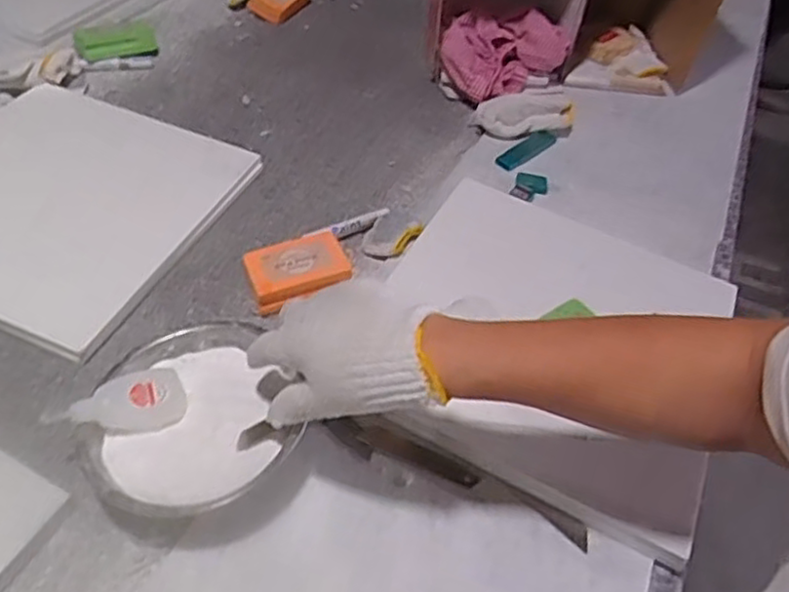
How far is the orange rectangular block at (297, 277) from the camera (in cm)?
67.3
